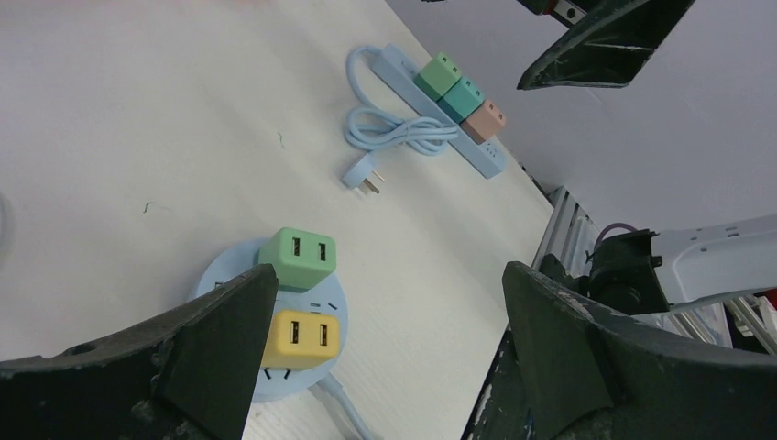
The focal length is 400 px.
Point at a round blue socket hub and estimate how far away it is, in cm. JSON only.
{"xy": [279, 382], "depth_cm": 24.6}
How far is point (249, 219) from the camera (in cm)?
31.6
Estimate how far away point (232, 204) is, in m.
0.31
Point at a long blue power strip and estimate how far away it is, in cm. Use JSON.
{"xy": [392, 66], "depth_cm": 50.2}
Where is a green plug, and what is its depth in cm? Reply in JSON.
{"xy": [300, 252], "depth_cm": 24.4}
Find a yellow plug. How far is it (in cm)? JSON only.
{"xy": [303, 338], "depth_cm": 22.1}
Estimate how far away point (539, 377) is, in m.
0.11
